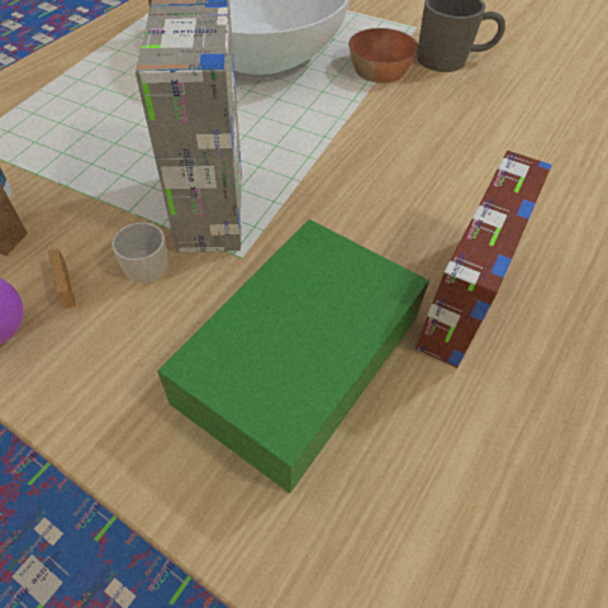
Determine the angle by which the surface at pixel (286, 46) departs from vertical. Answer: about 14°
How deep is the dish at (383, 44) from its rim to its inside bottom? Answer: about 1.2 inches
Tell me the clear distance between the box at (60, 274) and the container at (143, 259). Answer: about 2.0 inches
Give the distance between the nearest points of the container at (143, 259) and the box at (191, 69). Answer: about 0.4 inches
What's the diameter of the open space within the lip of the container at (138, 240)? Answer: about 1.8 inches
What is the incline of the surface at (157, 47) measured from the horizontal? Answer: about 0°
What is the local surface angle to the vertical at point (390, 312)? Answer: about 90°
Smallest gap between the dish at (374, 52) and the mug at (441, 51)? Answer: about 0.4 inches
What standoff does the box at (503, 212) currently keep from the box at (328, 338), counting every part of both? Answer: about 0.4 inches
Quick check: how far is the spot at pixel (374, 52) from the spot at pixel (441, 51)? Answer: about 3.8 inches
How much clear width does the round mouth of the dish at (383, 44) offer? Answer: about 3.5 inches
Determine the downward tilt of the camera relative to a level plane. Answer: about 53°
